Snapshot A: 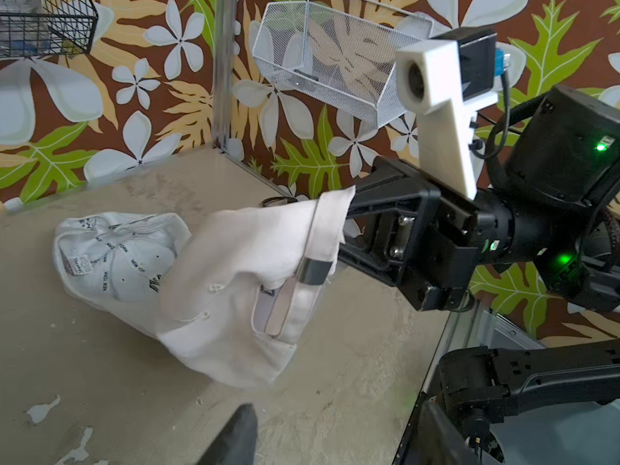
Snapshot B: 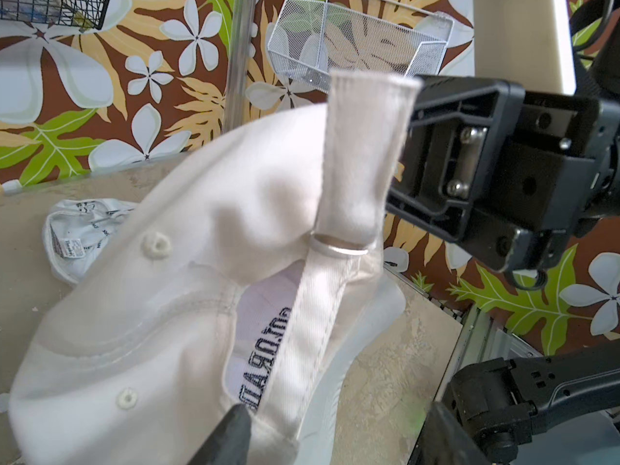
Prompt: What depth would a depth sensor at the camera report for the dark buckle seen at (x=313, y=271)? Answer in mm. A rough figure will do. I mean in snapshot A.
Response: roughly 182 mm

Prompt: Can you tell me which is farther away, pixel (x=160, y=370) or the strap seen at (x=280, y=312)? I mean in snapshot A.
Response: pixel (x=160, y=370)

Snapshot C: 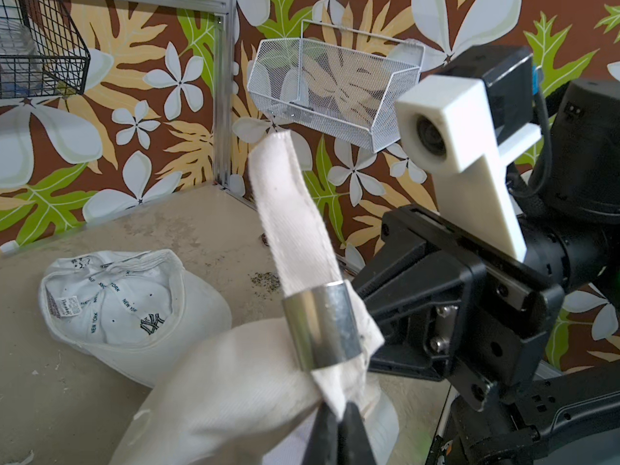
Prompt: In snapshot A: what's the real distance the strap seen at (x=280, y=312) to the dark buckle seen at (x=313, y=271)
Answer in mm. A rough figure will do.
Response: roughly 32 mm

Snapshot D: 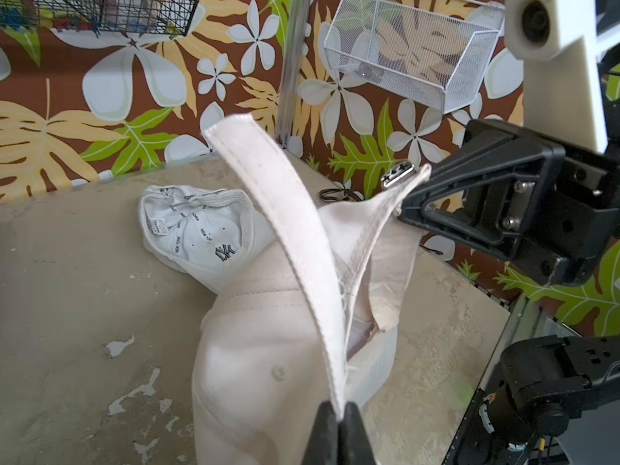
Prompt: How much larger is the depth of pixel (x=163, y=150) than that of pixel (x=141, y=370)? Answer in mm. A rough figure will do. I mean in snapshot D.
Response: roughly 344 mm

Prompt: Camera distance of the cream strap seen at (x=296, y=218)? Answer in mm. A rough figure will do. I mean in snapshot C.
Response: roughly 90 mm

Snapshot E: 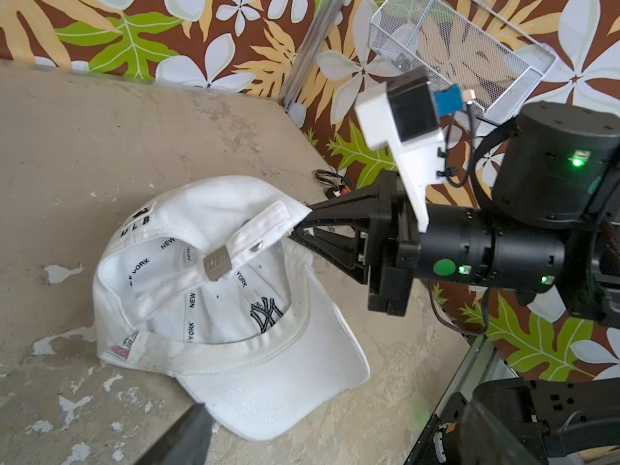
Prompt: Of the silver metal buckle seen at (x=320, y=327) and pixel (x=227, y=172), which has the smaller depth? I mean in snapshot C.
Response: the silver metal buckle seen at (x=320, y=327)

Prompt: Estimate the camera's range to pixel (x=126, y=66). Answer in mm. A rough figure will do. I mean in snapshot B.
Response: roughly 654 mm

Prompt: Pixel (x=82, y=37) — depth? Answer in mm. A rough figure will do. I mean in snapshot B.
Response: roughly 580 mm

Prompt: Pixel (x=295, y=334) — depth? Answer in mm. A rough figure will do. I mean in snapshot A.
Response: roughly 195 mm

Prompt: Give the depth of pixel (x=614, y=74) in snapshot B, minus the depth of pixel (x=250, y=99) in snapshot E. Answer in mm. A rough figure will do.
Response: -636 mm

